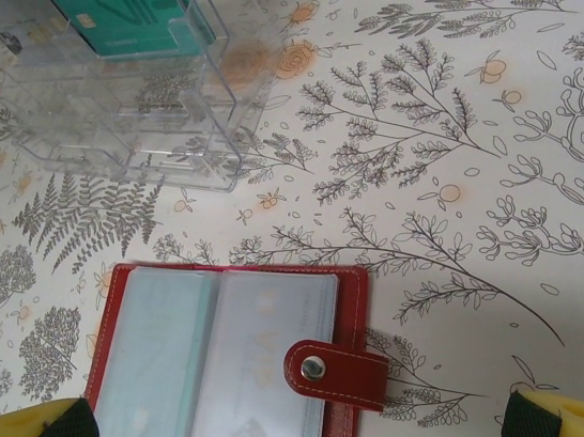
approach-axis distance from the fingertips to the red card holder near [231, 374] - 86 mm
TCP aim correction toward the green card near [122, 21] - left: 94 mm, up: 92 mm
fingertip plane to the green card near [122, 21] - 187 mm
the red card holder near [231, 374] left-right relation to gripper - left
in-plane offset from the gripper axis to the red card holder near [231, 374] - left: 31 mm, down: 63 mm
